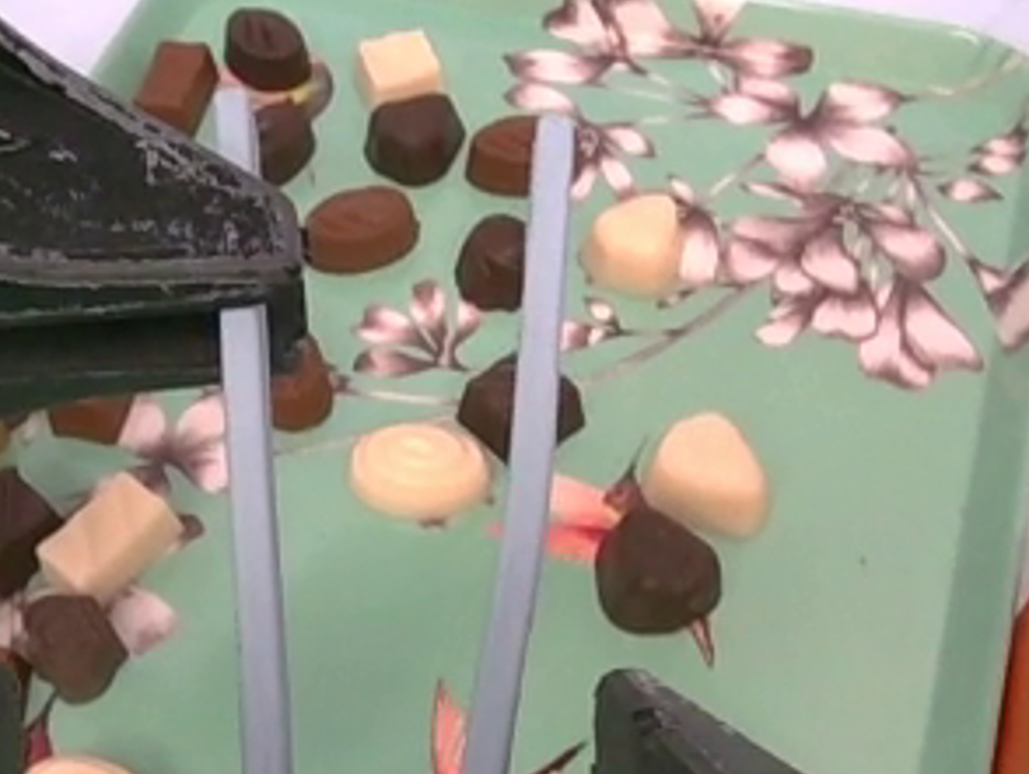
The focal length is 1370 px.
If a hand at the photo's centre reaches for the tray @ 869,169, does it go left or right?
Right
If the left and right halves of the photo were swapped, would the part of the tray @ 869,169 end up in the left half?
Yes
